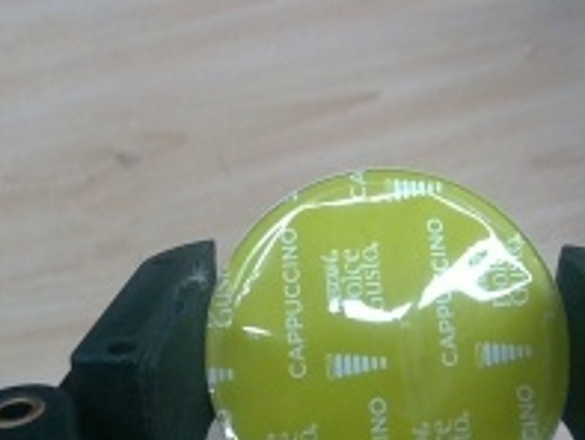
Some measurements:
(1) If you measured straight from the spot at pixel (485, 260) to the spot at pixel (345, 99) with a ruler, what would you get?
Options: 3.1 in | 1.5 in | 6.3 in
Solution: 6.3 in
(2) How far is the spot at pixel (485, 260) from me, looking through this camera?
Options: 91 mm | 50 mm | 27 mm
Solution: 91 mm
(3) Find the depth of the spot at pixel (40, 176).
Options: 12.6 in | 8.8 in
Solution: 8.8 in
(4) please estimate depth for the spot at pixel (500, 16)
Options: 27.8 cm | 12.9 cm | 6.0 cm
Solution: 27.8 cm
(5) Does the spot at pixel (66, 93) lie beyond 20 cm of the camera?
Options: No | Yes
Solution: Yes
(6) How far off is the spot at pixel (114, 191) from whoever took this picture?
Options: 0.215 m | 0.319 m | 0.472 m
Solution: 0.215 m
